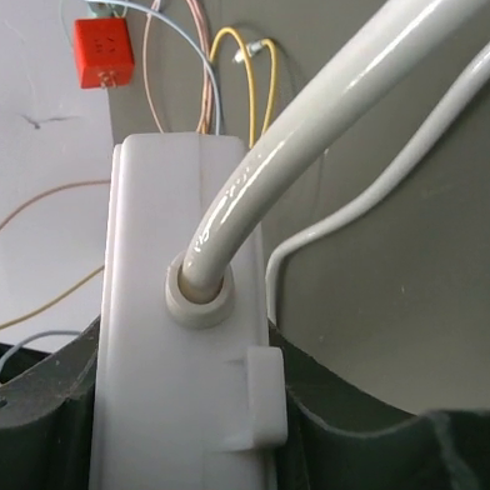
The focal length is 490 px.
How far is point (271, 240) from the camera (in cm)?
31.3
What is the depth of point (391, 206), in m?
0.202
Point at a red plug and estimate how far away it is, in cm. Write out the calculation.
Position in the image: (103, 48)
Edges: (101, 17), (106, 86)
Span in the image = √((106 - 101)² + (86 - 17)²) = 69 px
Real span ≈ 7.5 cm
Depth = focal length × real span / span in the image = 490 × 7.5 / 69 = 53.3 cm
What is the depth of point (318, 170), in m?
0.249
